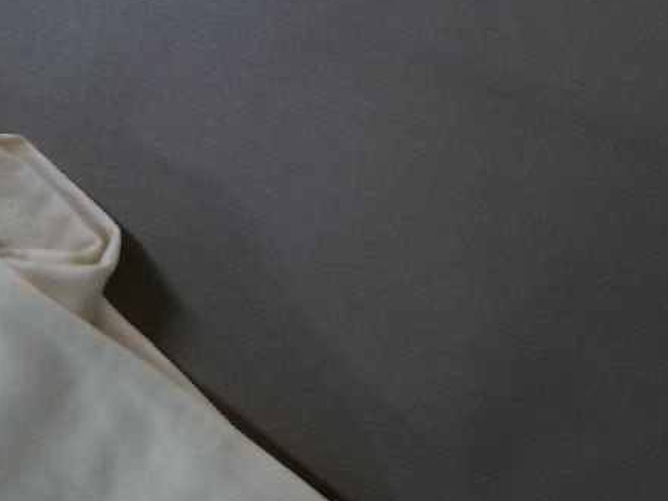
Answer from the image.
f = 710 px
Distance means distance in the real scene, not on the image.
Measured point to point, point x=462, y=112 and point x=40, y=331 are 11.6cm apart.
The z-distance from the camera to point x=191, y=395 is 17.1cm.
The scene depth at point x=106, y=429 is 17.4cm.
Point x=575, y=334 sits 16.3cm from the camera.
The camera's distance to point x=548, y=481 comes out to 16.4cm.
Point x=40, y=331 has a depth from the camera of 17.4cm.
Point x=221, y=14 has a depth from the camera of 17.8cm.
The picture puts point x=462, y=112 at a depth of 16.8cm.
